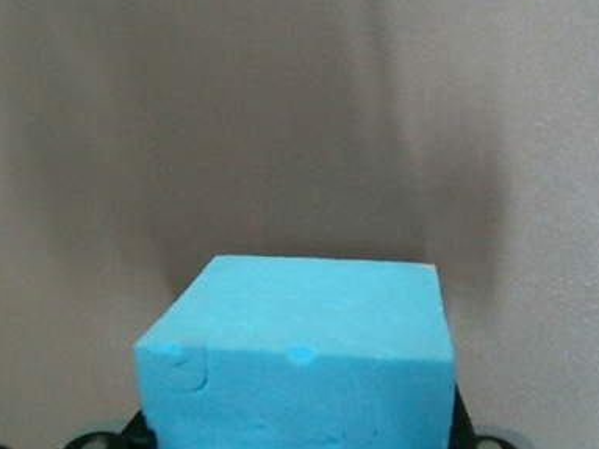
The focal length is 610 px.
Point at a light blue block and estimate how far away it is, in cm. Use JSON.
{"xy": [296, 377], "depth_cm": 11.3}
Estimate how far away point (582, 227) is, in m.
0.161
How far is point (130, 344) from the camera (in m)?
0.193
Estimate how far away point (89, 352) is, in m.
0.196
